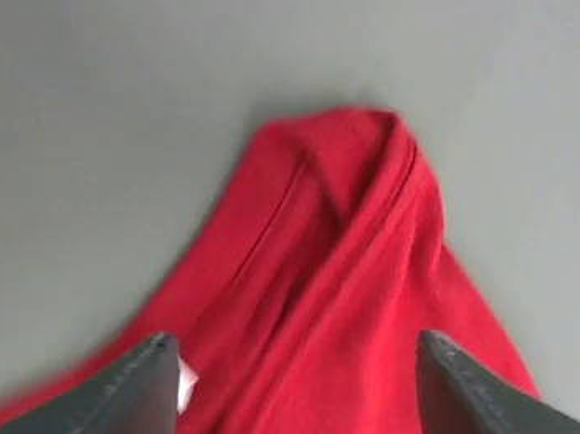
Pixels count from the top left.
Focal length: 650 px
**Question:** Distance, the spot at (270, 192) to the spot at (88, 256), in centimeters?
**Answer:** 5.8 centimeters.

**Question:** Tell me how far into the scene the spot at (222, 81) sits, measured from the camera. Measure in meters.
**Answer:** 0.202 meters.

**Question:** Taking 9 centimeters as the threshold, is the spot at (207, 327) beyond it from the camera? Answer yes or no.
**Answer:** Yes.

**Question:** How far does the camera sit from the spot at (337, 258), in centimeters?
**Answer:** 20.8 centimeters.

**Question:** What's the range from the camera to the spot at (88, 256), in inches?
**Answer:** 7.4 inches.

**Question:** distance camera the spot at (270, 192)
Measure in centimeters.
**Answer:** 20.4 centimeters.

